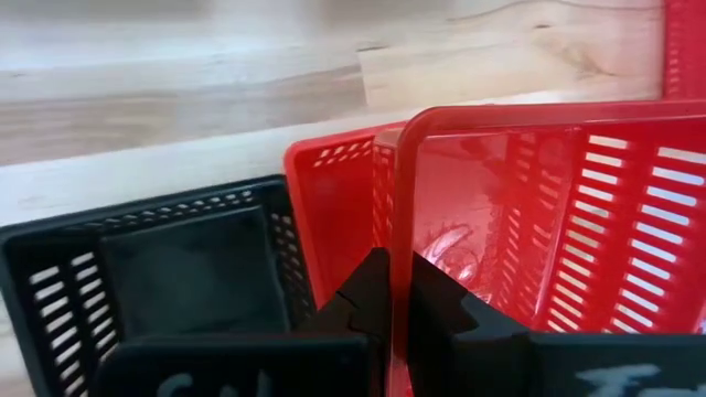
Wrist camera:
Q: Estimate depth: the black basket @ (x=167, y=277).
A: about 0.191 metres
Q: The point at (x=501, y=157) is further than the point at (x=384, y=304) by how much?
A: about 0.085 metres
Q: How far is the point at (x=655, y=15) from me, looking through this camera?
A: about 0.279 metres
Q: How far back from the point at (x=616, y=308) is the point at (x=135, y=334) along the optical axis?
A: about 0.043 metres
Q: Depth to the point at (x=354, y=97), please.
A: about 0.217 metres
Q: Depth estimate for the point at (x=555, y=304), please.
A: about 0.167 metres
